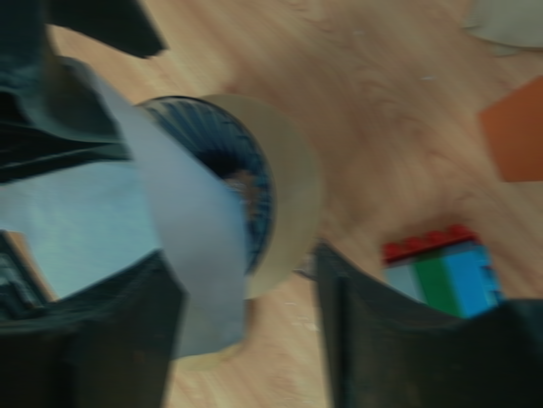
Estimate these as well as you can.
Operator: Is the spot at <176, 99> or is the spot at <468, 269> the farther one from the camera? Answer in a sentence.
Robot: That would be the spot at <468, 269>.
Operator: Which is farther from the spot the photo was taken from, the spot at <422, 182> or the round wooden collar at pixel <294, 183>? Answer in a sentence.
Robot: The spot at <422, 182> is further away.
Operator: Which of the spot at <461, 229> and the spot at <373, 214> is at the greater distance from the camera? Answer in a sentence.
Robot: I think the spot at <373, 214>.
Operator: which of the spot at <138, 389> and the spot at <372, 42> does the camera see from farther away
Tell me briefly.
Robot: The spot at <372, 42>, by depth.
